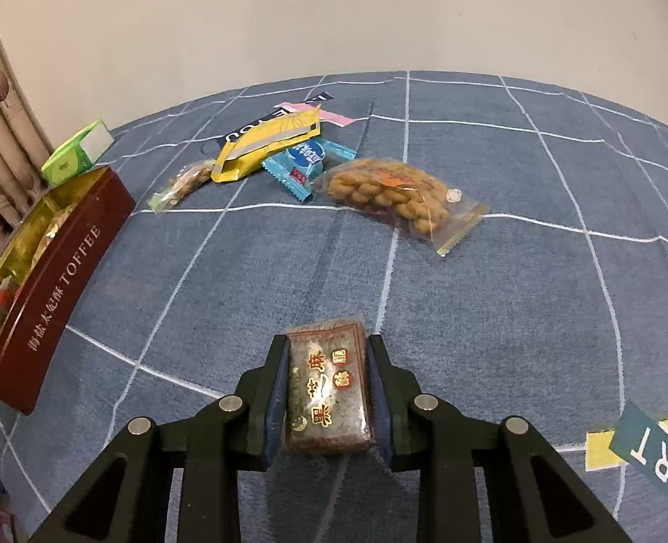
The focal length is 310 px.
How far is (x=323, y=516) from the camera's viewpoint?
90 millimetres

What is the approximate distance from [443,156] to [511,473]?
0.210 metres

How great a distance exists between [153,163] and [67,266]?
0.596 feet

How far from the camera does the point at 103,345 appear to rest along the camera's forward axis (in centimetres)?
15.7

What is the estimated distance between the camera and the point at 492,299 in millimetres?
134

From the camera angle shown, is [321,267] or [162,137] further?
[162,137]

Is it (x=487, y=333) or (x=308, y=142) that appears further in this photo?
(x=308, y=142)

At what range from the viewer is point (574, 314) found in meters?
0.117

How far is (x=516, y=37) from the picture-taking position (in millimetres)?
258

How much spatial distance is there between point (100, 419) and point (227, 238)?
0.143 m

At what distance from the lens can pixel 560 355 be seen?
10.8 cm

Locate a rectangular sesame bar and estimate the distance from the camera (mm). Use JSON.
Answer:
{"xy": [328, 397], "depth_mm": 105}

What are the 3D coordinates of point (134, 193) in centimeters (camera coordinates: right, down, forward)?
(-21.6, -8.4, 27.5)

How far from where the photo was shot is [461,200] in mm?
169

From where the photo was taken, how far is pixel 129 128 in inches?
18.92

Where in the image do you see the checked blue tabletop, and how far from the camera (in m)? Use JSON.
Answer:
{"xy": [504, 302], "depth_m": 0.131}

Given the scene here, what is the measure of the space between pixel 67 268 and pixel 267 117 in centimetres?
26.0

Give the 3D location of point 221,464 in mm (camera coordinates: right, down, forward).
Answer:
(-26, 45, 58)

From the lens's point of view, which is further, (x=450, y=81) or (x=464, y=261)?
(x=450, y=81)
